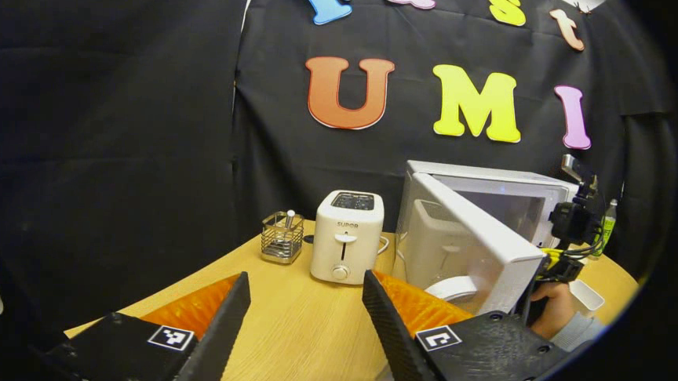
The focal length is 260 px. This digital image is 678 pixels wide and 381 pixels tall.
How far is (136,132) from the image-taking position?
0.515m

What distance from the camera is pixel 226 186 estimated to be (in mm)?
827

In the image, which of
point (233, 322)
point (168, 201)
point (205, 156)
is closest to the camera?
point (233, 322)

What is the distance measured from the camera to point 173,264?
2.255 feet

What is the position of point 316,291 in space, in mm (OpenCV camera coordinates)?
(-34, 198, 400)

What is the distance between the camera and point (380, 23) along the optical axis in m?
0.712

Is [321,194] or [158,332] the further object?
[321,194]

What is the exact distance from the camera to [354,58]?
2.466 ft

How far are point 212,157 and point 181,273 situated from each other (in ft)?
1.589

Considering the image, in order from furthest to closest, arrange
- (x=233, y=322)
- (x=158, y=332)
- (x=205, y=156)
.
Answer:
(x=205, y=156) > (x=233, y=322) > (x=158, y=332)

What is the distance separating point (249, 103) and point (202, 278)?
2.190 feet

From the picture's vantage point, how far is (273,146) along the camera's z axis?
0.808 metres

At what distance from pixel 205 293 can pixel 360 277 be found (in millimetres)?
352

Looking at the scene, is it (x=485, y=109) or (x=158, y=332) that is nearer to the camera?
(x=158, y=332)

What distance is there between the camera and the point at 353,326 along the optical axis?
0.318 meters

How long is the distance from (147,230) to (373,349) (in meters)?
0.715

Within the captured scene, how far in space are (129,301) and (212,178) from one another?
60.5 cm

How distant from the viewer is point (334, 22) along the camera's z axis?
2.394 ft

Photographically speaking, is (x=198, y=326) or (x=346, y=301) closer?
(x=198, y=326)

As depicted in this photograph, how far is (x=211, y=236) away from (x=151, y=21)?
85.8 cm

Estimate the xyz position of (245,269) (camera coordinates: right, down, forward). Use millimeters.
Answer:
(-169, 170, 422)

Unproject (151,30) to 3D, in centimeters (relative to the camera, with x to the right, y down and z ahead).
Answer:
(-54.3, -52.3, 43.1)

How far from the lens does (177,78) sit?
57.4cm
